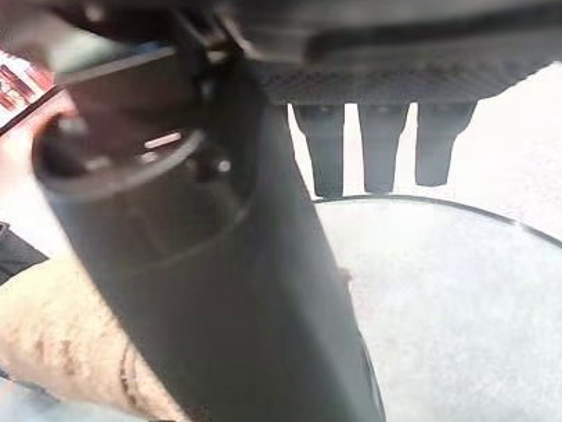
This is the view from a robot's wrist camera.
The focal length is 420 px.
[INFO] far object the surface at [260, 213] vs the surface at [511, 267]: surface at [511, 267]
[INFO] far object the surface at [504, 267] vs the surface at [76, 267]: surface at [76, 267]
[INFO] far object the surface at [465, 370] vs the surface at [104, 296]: surface at [465, 370]
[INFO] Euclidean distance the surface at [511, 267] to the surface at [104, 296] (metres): 0.17
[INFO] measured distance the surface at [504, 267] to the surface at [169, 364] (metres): 0.16
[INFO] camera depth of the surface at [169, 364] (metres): 0.08
